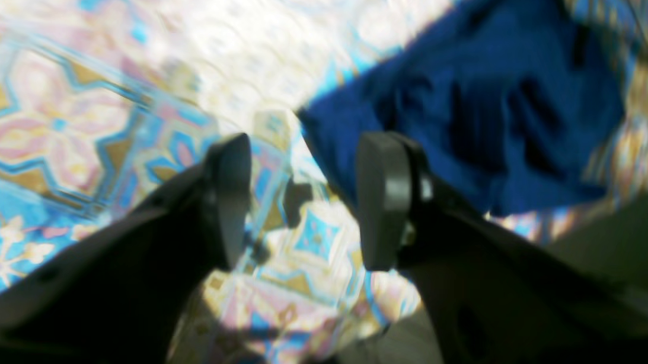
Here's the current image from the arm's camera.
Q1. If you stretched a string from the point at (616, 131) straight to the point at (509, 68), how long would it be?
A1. About 0.146 meters

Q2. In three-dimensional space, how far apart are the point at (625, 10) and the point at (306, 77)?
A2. About 0.317 meters

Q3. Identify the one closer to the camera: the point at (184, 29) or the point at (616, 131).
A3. The point at (184, 29)

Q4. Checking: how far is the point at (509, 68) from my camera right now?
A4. About 0.254 meters

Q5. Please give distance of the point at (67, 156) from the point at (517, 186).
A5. About 0.320 meters

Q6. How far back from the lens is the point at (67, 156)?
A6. About 0.190 meters

